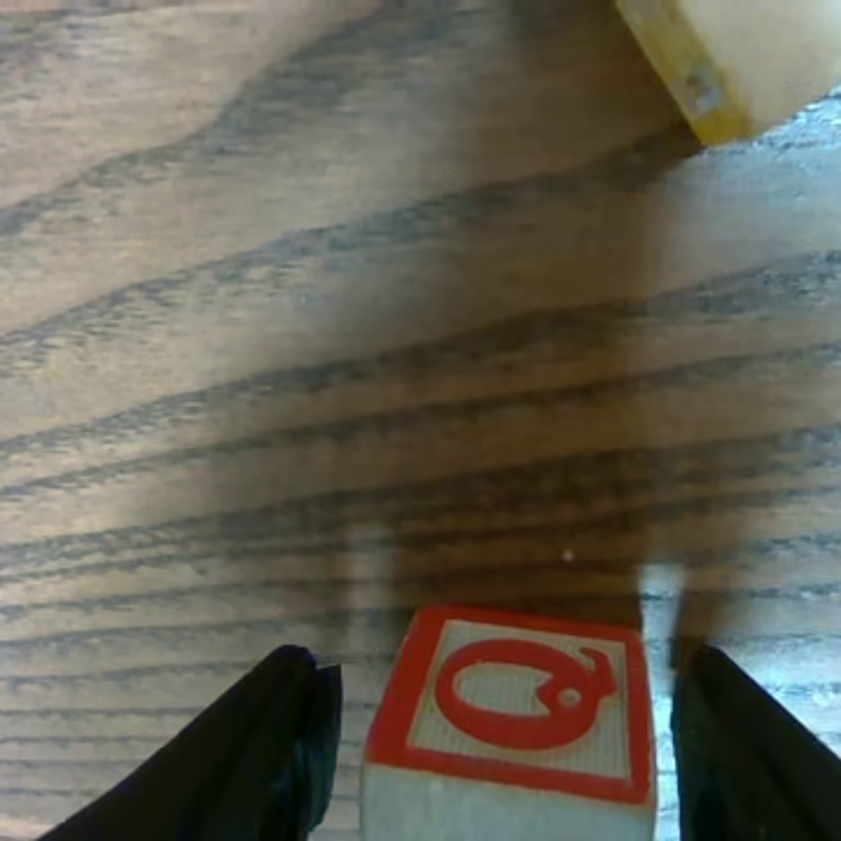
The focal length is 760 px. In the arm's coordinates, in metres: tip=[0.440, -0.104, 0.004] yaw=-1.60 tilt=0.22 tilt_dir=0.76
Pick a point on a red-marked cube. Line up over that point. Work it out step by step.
Red-marked cube: pixel (508, 706)
Spot straight below the gripper: (471, 690)
Gap right in the picture ~ 0.006 m
Gap up in the picture ~ 0.007 m (as if seen from straight overhead; perspective puts the point's pixel below the landing spot)
Picture right, in the arm's axes = (cos(yaw), sin(yaw)) = (cos(-1.60), sin(-1.60)) = (-0.029, -1.000)
Picture up, in the arm's axes = (-sin(yaw), cos(yaw)) = (1.000, -0.029)
Move = gap right * picture right + gap up * picture up = 0.006 * (-0.029, -1.000) + 0.007 * (1.000, -0.029) = (0.007, -0.006) m
New position = tip + move = (0.440, -0.104) + (0.007, -0.006) = (0.447, -0.110) m
Distance to move = sqrt(0.007**2 + (-0.006)**2) = 0.009 m
Lined up to begin with (within 0.02 m)? 0.009 < 0.02, so yes
